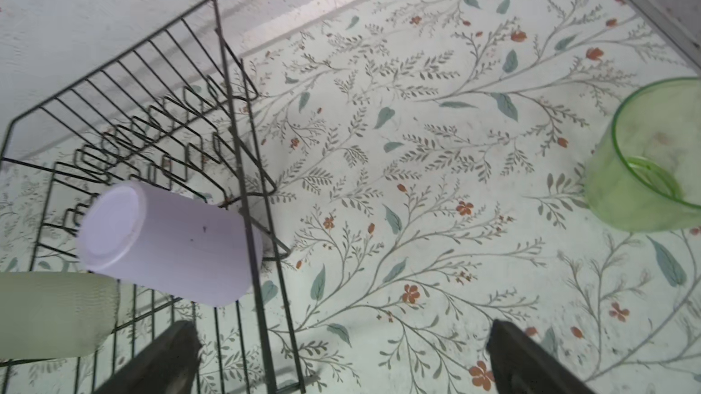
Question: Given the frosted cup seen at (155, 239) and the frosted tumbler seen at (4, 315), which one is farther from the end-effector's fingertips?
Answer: frosted tumbler

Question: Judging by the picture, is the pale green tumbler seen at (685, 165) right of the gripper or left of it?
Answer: right

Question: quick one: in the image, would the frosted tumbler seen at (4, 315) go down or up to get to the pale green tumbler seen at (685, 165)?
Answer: up

